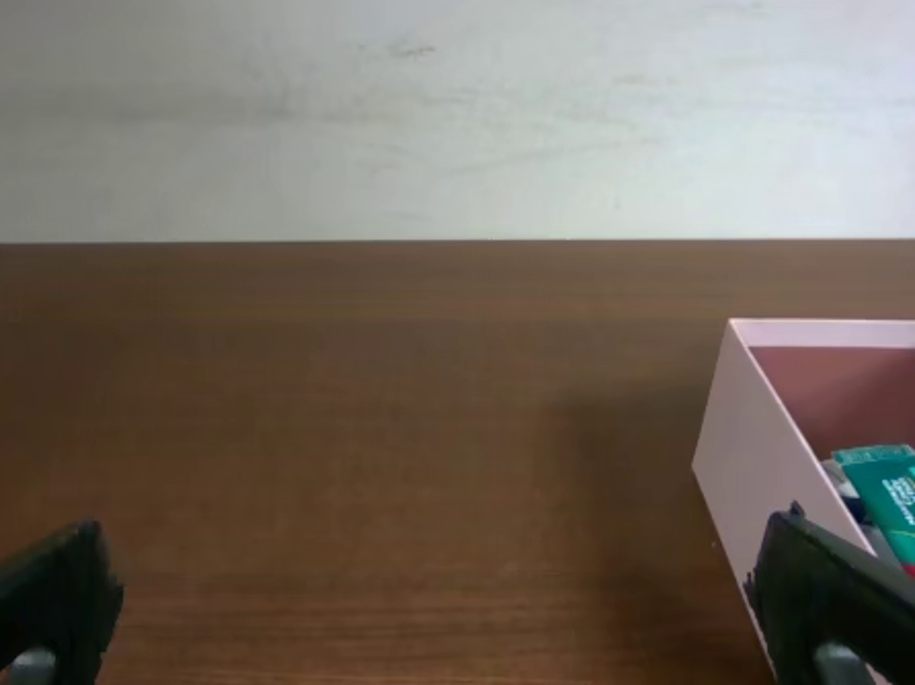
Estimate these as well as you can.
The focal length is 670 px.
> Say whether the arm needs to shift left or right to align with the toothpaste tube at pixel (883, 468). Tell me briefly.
The toothpaste tube at pixel (883, 468)? right.
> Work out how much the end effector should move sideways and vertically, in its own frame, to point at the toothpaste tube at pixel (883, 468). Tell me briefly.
Go 18.2 cm to the right and 10.3 cm down.
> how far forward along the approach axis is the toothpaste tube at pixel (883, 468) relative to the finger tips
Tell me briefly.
Approx. 14.7 cm.
